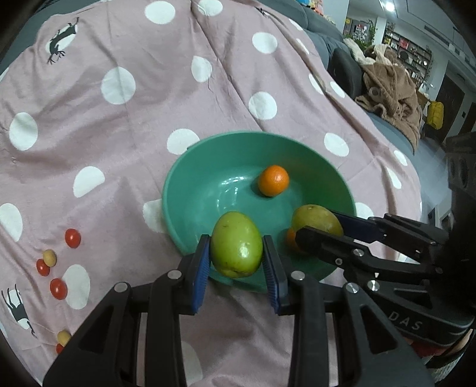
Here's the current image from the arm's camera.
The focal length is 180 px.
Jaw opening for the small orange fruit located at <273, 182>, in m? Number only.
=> 0.046
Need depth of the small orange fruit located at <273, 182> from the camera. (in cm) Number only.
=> 24.2
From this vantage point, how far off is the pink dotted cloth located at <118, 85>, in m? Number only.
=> 0.222
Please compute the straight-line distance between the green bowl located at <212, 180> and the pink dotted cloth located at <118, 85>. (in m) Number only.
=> 0.242
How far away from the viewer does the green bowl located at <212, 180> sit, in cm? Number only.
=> 25.5
